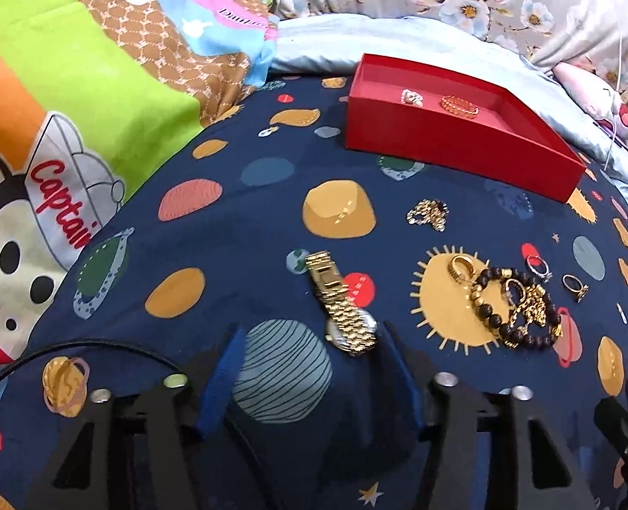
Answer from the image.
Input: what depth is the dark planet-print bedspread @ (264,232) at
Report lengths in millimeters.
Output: 160
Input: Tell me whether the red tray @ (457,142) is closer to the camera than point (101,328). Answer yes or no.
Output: no
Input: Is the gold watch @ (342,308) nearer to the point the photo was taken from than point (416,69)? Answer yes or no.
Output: yes
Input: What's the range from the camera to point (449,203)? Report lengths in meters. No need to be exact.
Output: 0.18
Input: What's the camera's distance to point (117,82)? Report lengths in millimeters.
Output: 161
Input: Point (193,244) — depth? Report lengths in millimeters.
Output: 153
